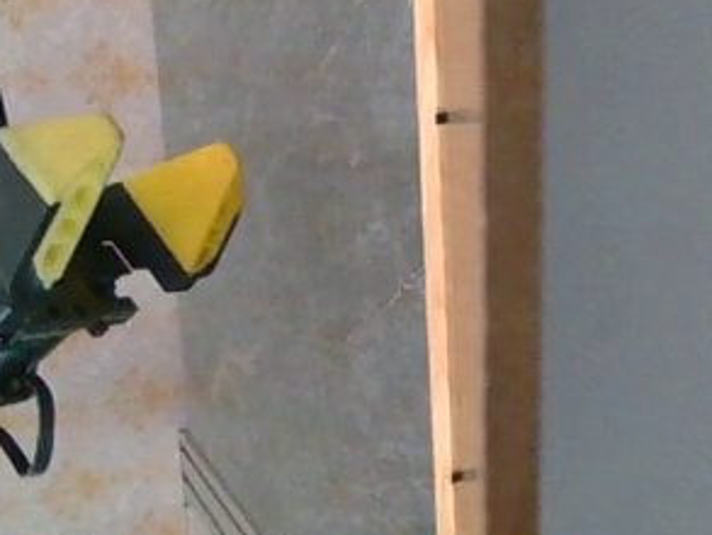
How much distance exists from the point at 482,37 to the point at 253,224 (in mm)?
566

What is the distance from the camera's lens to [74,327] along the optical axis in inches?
16.81

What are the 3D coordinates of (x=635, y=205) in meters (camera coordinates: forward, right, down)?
(0.262, 0.079, -0.018)

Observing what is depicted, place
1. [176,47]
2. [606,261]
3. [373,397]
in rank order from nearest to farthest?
[606,261], [373,397], [176,47]

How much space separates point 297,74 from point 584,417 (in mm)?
268

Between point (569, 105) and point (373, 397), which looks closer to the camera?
point (569, 105)

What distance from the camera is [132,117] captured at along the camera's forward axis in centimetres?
84.7

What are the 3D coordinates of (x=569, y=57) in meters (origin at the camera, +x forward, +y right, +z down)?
(0.282, 0.065, -0.064)

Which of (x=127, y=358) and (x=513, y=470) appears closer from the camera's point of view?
(x=513, y=470)

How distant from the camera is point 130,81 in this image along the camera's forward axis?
2.747ft

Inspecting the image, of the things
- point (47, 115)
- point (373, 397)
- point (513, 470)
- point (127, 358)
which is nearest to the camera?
point (513, 470)

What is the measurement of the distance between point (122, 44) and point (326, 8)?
16.60 inches

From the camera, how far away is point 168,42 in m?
0.742

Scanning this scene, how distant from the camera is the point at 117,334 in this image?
88.1cm

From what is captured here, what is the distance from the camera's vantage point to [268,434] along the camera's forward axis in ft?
2.120

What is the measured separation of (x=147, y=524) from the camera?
93.1 centimetres

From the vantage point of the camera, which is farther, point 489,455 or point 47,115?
point 47,115

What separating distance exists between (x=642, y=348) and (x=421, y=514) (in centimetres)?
19.5

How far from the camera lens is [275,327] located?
59.5cm

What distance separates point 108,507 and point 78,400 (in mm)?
108

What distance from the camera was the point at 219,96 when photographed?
0.637m

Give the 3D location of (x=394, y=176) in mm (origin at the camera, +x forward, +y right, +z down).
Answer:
(408, 17, -39)

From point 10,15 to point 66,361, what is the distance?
11.38 inches
